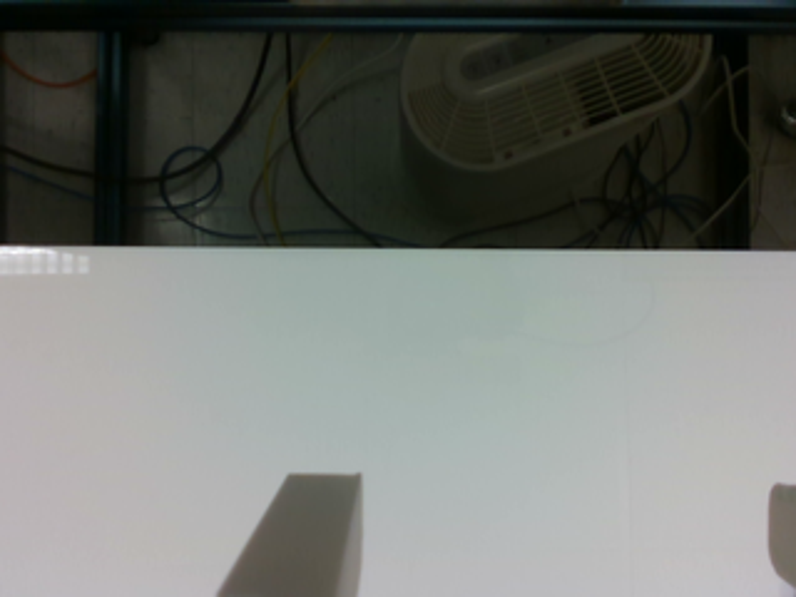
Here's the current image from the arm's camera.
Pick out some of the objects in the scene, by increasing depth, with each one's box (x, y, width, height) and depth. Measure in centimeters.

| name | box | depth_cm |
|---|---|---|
| white air purifier | [400, 35, 311, 186] | 102.9 |
| black cable | [577, 134, 75, 115] | 146.3 |
| blue cable | [619, 102, 90, 144] | 146.7 |
| black cable | [286, 32, 95, 214] | 147.1 |
| black cable | [634, 124, 25, 125] | 147.1 |
| yellow cable | [264, 35, 69, 211] | 147.7 |
| black cable | [0, 32, 274, 152] | 148.4 |
| white cable | [251, 32, 154, 212] | 148.4 |

